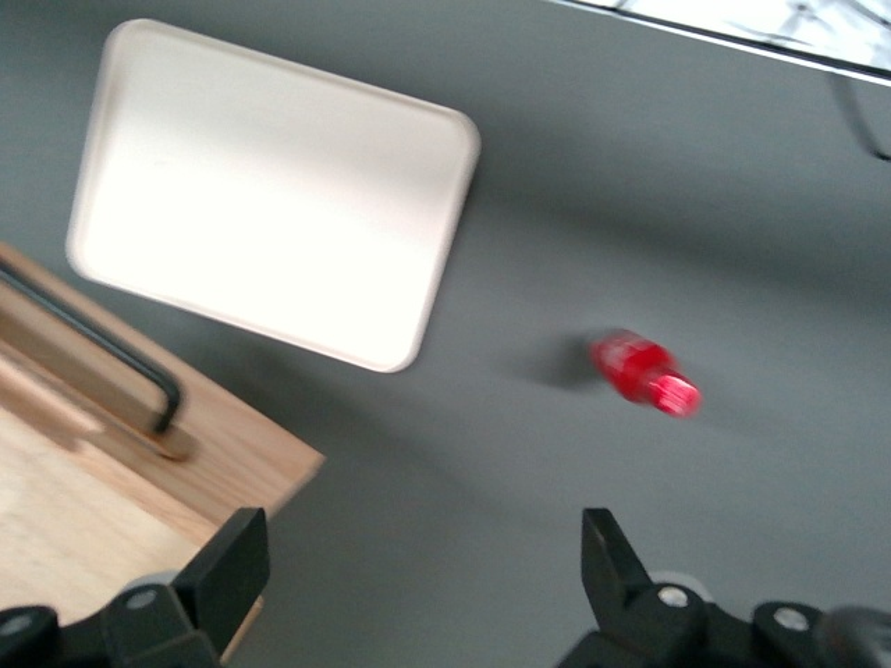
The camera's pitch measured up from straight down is 8 degrees.
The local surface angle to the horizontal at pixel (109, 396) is 80 degrees.
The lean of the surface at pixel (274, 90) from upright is 90 degrees.
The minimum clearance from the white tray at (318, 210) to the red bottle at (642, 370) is 16.4 cm.
